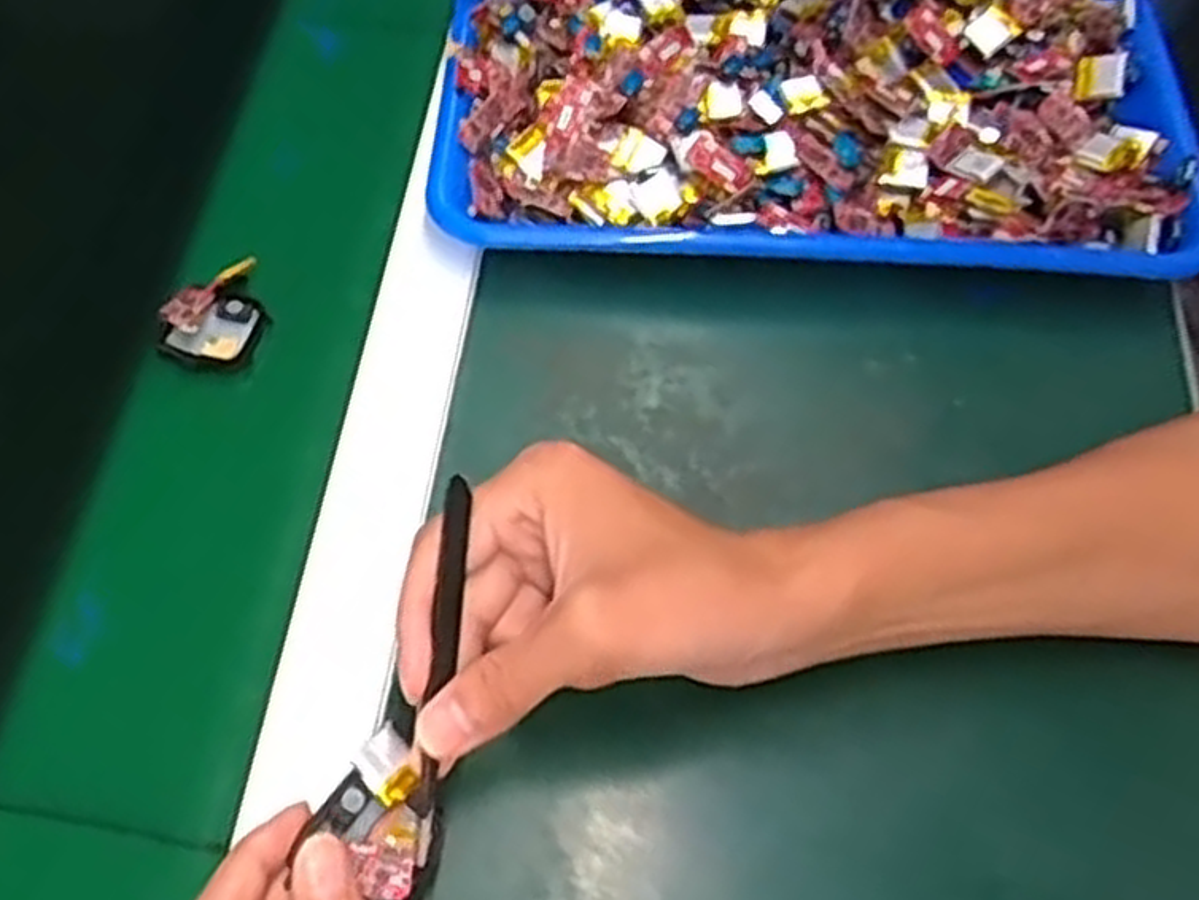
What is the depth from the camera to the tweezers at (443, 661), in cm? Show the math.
Opposite edges: (458, 475), (429, 808)
Physical size across the view ≈ 10.6 cm
Size in the image = √((458 - 429)² + (808 - 475)²) = 334 px
Focal length ≈ 1140 px
Depth = focal length · physical size / size in the image = 1140 · 10.6 / 334 = 36.2 cm
